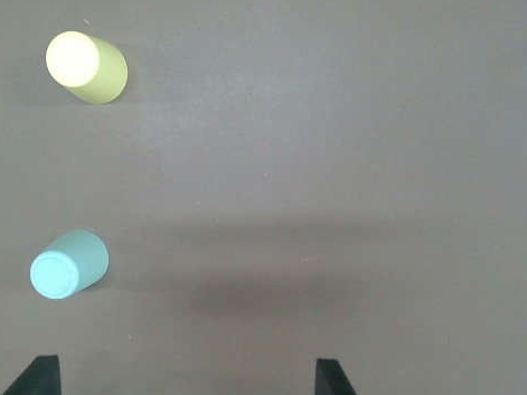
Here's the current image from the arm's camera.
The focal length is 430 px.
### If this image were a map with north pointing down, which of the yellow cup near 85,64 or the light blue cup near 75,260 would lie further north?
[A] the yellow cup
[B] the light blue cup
B

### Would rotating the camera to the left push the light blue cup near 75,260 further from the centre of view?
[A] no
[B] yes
A

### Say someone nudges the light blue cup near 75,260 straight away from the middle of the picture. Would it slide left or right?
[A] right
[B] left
B

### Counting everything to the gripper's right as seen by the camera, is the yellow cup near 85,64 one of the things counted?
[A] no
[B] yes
A

